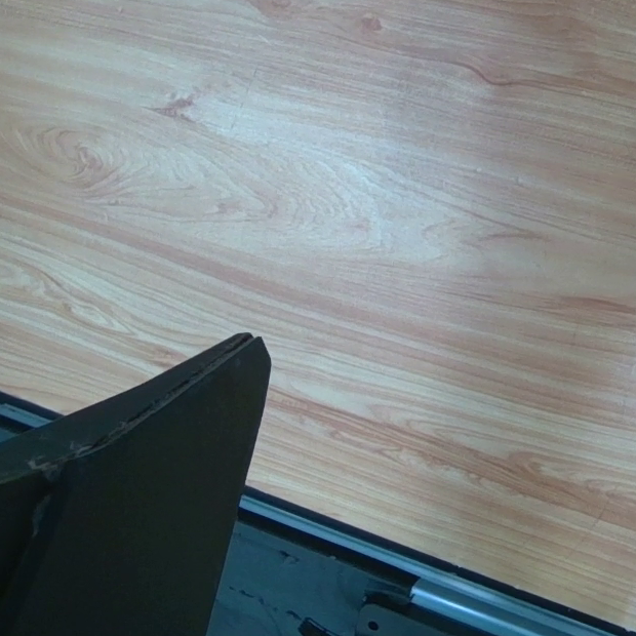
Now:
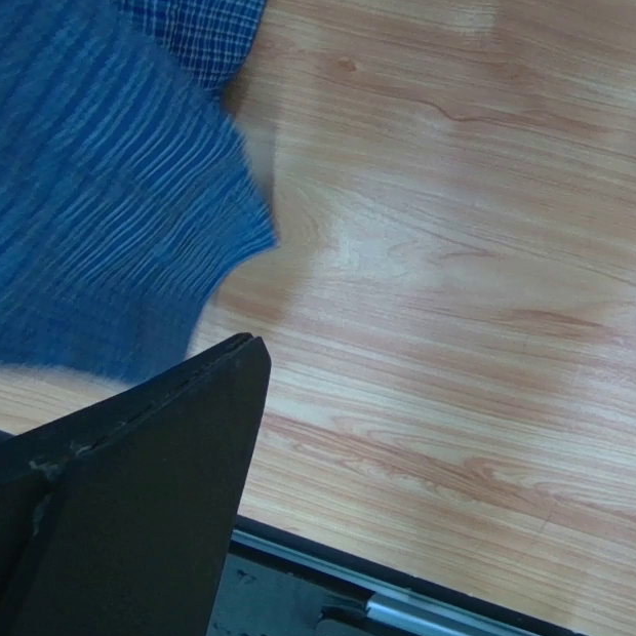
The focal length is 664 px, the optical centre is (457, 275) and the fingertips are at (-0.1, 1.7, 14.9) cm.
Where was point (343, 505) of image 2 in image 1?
[383, 493]
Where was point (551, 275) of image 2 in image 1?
[604, 259]
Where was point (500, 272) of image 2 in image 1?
[547, 255]
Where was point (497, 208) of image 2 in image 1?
[543, 185]
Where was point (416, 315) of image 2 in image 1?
[456, 301]
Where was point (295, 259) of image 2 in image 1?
[324, 240]
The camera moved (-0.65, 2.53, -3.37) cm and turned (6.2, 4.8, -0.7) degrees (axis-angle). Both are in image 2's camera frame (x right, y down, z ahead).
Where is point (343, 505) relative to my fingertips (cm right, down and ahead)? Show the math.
Same point in image 1: (383, 493)
Lens distortion: small
Without the rotation = (383, 493) rotated by (-6.2, -4.8, 0.7) degrees = (318, 578)
Shift in y = 578 − 505 = 73 px
Pixels from centre = 578 − 275 = 303 px
Depth = (focal length × move down − pixels from centre × move ahead) ÷ shift = (664 × 2.53 − 303 × (-3.37)) ÷ 73 = (1679.92 − (-1021.11)) ÷ 73 = 2701.03 ÷ 73 = 37.0 cm
Right of the camera = (x − centre x) × depth ÷ focal length = (343 − 457) × 37.0 ÷ 664 = -6.4 cm
Down from the camera = (y − centre y) × depth ÷ focal length = (505 − 275) × 37.0 ÷ 664 = 12.8 cm
From the fingertips = (right, down, depth) − fingertips = (-6.4, 12.8, 37.0) − (-0.1, 1.7, 14.9) = (-6.3, 11.1, 22.1) cm
Is that point where the fingertips would close? no
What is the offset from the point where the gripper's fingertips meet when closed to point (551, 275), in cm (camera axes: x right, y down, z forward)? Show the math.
Same point in image 1: (604, 259)
Lens distortion: small
Without the rotation = (604, 259) rotated by (-6.2, -4.8, 0.7) degrees = (547, 332)
Shift in y = 332 − 275 = 57 px
Pixels from centre = 332 − 275 = 57 px
Depth = (focal length × move down − pixels from centre × move ahead) ÷ shift = (664 × 2.53 − 57 × (-3.37)) ÷ 57 = (1679.92 − (-192.09)) ÷ 57 = 1872.01 ÷ 57 = 32.8 cm
Right of the camera = (x − centre x) × depth ÷ focal length = (551 − 457) × 32.8 ÷ 664 = 4.6 cm
Down from the camera = (y − centre y) × depth ÷ focal length = (275 − 275) × 32.8 ÷ 664 = 0.0 cm
From the fingertips = (right, down, depth) − fingertips = (4.6, 0.0, 32.8) − (-0.1, 1.7, 14.9) = (4.7, -1.7, 17.9) cm
Is that point where the fingertips would close? no
